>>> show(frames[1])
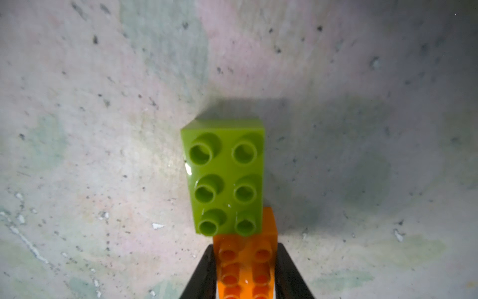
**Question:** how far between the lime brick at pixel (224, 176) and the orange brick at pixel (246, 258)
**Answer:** about 41 millimetres

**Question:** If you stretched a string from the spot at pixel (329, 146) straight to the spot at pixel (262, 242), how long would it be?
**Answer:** about 54 millimetres

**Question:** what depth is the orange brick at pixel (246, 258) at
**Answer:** about 80 millimetres

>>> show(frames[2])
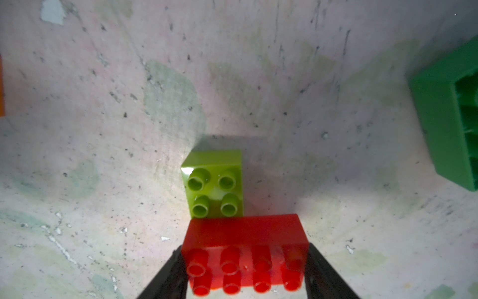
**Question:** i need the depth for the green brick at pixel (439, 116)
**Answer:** about 83 millimetres

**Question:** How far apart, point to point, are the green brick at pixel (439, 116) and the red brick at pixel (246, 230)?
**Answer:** about 110 millimetres

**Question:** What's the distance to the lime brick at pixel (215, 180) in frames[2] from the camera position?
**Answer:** about 84 millimetres

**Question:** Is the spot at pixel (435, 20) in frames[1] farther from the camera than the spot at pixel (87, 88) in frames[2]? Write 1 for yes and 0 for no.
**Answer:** 0

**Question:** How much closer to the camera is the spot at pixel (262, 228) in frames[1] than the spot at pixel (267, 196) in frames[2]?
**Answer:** 41 millimetres

